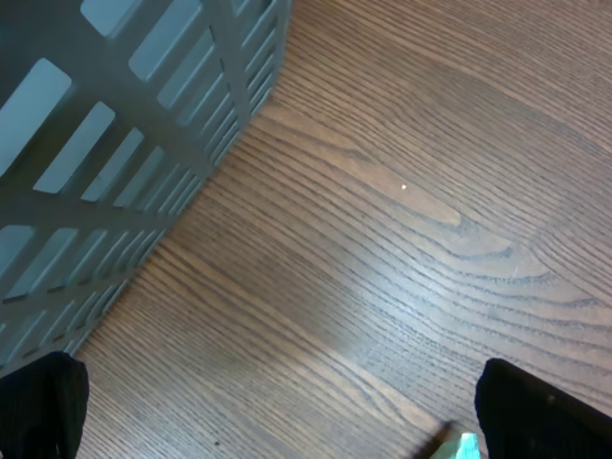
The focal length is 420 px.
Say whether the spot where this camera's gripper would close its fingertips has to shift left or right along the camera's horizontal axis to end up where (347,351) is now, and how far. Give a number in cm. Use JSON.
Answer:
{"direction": "right", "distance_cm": 3.5}

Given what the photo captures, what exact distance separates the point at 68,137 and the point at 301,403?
9.07 inches

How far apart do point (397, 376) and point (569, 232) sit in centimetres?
15.0

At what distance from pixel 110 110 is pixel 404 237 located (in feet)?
0.700

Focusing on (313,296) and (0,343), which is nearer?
(0,343)

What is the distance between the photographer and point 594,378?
282 millimetres

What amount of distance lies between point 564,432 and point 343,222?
0.720 feet

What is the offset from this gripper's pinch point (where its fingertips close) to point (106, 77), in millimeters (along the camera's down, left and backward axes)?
(-74, 45, -10)

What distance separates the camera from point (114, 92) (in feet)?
0.370

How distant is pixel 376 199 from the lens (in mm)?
288

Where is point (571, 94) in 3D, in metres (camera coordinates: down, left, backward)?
(-0.092, -0.181, -0.294)

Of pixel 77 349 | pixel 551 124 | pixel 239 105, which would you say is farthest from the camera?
pixel 551 124

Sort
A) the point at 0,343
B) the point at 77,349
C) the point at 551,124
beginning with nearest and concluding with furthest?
1. the point at 0,343
2. the point at 77,349
3. the point at 551,124

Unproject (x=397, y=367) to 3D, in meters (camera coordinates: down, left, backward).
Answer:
(0.092, -0.060, -0.280)

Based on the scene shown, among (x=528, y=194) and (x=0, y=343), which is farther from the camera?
(x=528, y=194)

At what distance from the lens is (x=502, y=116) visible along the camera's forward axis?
292mm

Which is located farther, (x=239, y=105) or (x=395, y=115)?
(x=395, y=115)

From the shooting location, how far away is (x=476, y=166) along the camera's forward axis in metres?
0.290

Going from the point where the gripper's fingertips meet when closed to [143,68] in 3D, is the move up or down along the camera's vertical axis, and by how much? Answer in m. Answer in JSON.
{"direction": "up", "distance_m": 0.081}

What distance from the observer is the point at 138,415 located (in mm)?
276

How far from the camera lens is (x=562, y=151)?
0.291m

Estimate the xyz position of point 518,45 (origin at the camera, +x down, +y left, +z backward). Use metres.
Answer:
(-0.128, -0.147, -0.296)

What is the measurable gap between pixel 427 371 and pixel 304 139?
0.583ft

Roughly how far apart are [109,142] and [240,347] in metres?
0.187

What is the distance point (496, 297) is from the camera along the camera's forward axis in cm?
28.4

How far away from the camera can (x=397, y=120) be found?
0.291 meters

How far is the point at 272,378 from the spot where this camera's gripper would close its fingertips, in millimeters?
196
